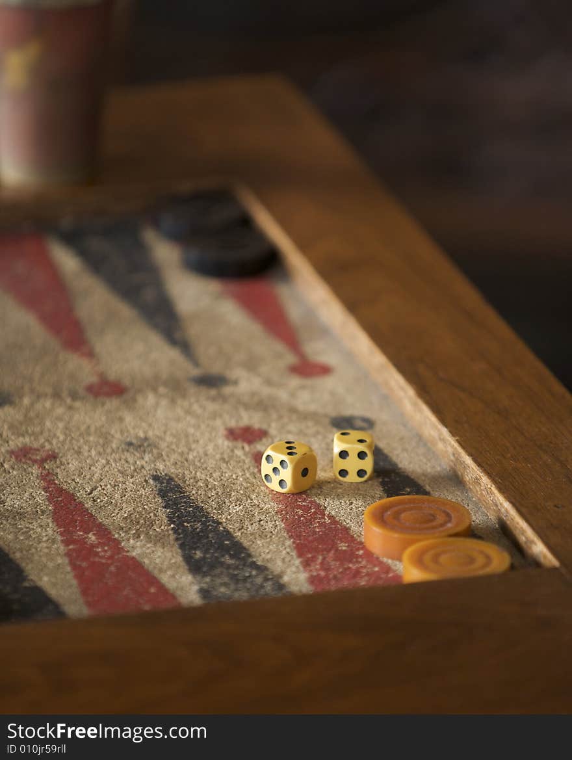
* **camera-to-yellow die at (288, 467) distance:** 500 millimeters
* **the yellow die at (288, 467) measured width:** 15 millimeters
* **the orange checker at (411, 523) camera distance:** 482 millimeters
